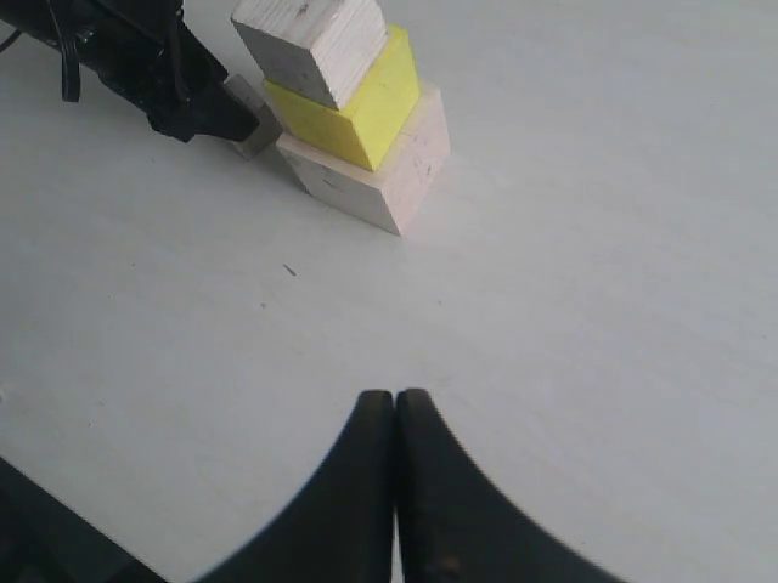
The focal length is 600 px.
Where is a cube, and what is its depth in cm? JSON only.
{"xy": [314, 47], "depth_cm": 27.2}
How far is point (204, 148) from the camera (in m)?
0.498
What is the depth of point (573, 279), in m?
0.399
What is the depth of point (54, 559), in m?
0.409
